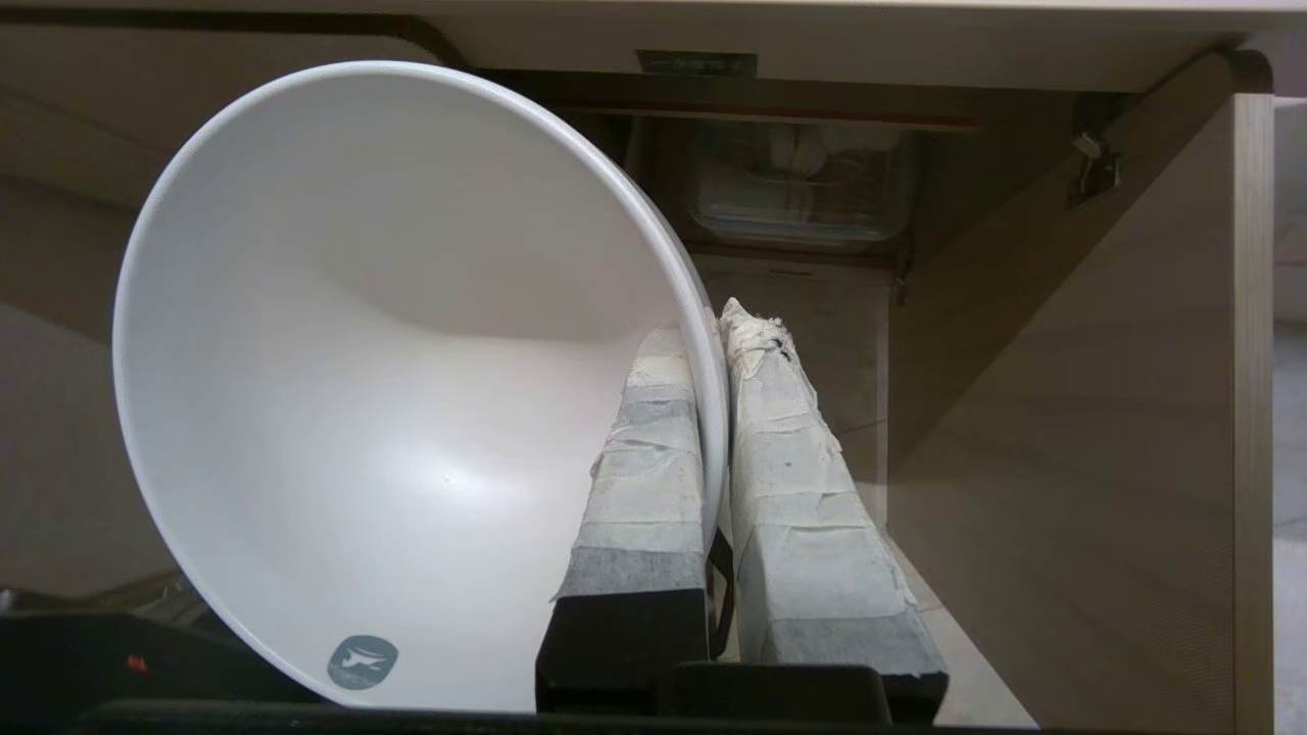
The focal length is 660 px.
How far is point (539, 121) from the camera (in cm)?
11.7
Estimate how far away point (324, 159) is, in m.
0.127
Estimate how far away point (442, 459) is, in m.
0.167
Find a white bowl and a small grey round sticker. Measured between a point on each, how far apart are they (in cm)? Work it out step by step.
White bowl: at (405, 268), depth: about 15.6 cm
Small grey round sticker: at (360, 665), depth: about 13.4 cm
Offset across the image: about 8.4 cm
Depth offset = 15.6 - 13.4 = 2.2 cm
Straight-line distance = sqrt(offset across the image^2 + depth offset^2) = sqrt(8.4^2 + 2.2^2) = 8.7 cm
